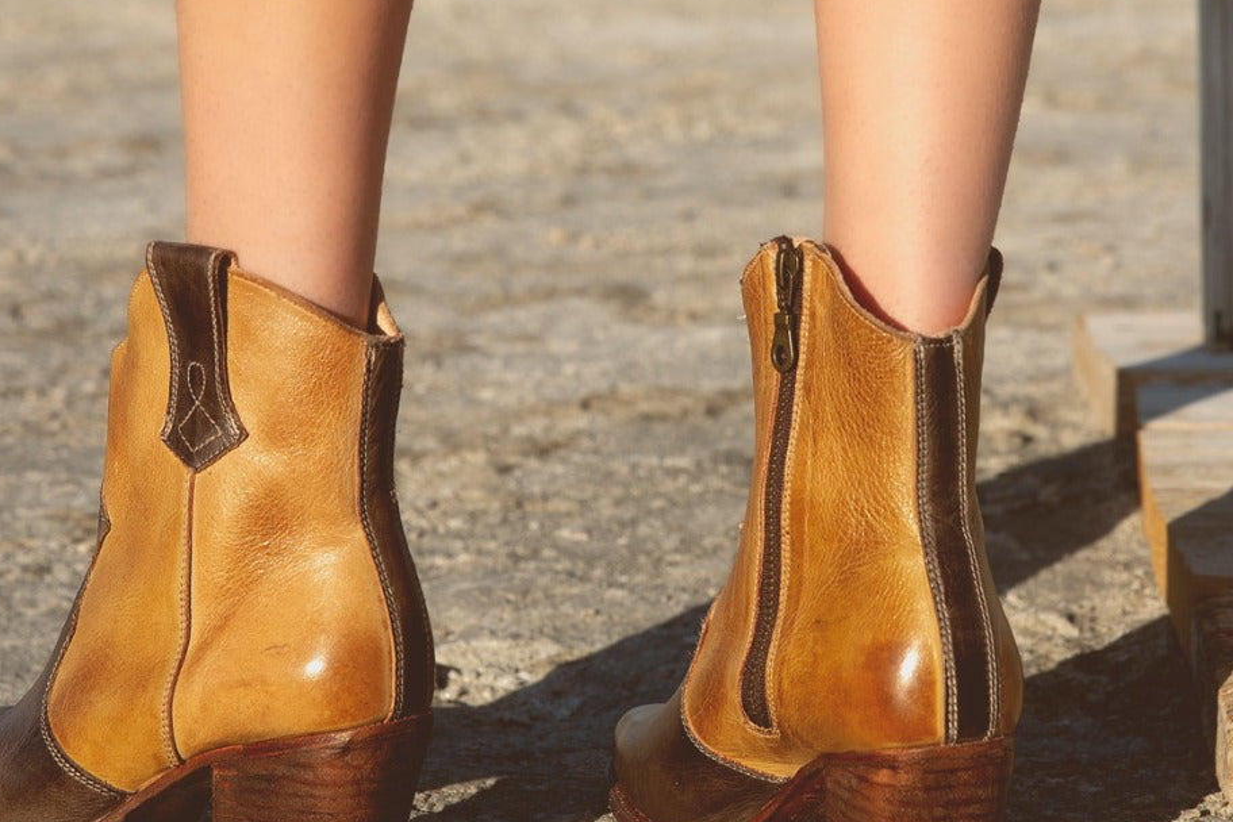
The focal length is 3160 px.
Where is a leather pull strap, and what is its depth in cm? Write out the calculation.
Pixel: (195, 350)
Opposite edges: (187, 244), (207, 465)
Size in the image = √((207 − 187)² + (465 − 244)²) = 222 px
Physical size ≈ 7.8 cm
Distance = focal length × physical size ÷ size in the image = 3160 × 7.8 ÷ 222 = 111.0 cm
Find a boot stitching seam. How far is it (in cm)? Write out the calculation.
Pixel: (971, 536)
Opposite edges: (953, 334), (993, 736)
Size in the image = √((993 − 953)² + (736 − 334)²) = 404 px
Physical size ≈ 13.9 cm
Distance = focal length × physical size ÷ size in the image = 3160 × 13.9 ÷ 404 = 108.7 cm
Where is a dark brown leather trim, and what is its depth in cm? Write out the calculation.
Pixel: (952, 537)
Opposite edges: (932, 341), (972, 740)
Size in the image = √((972 − 932)² + (740 − 341)²) = 401 px
Physical size ≈ 13.7 cm
Distance = focal length × physical size ÷ size in the image = 3160 × 13.7 ÷ 401 = 108.0 cm
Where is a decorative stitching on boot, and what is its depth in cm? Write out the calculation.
Pixel: (183, 627)
Opposite edges: (169, 763), (194, 476)
Size in the image = √((194 − 169)² + (763 − 476)²) = 288 px
Physical size ≈ 10.0 cm
Distance = focal length × physical size ÷ size in the image = 3160 × 10.0 ÷ 288 = 109.7 cm
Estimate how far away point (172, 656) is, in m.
1.103
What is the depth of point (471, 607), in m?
1.425
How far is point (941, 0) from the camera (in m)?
1.090
